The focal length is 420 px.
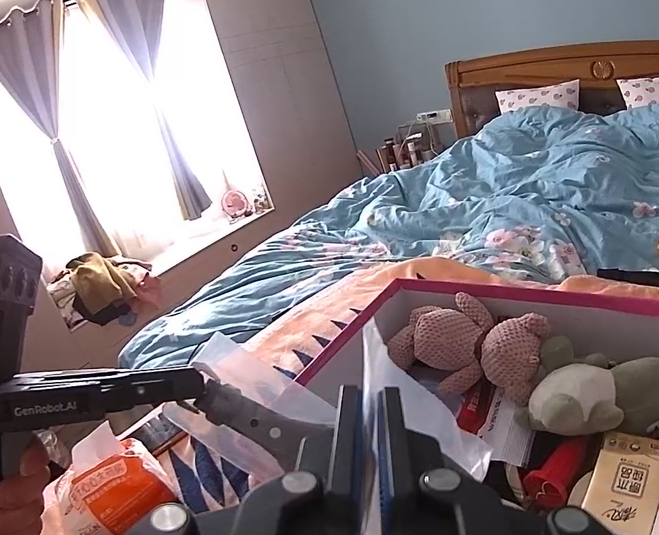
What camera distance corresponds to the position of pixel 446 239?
3.452ft

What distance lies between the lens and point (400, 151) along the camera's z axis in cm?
247.3

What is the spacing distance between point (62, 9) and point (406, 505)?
289.6 cm

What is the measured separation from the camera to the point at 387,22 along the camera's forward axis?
90.30 inches

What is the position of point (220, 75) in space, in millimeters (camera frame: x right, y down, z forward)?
(-688, -1181, 2322)

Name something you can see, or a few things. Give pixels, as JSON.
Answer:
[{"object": "bag", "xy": [425, 418]}]

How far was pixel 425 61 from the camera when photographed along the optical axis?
7.447ft

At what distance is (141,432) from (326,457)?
522 mm

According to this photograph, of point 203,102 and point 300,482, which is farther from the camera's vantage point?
point 203,102

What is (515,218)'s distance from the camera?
3.026ft

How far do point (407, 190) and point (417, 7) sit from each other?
1389mm

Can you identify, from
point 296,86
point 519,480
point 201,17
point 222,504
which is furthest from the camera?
point 296,86

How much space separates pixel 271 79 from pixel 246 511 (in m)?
2.76

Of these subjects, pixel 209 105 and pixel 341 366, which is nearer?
pixel 341 366

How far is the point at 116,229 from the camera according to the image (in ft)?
7.41

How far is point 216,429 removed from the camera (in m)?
0.23

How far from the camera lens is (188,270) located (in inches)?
91.00

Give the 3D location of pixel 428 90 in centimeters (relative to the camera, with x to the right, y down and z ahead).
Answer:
(58.3, -109.5, 236.1)
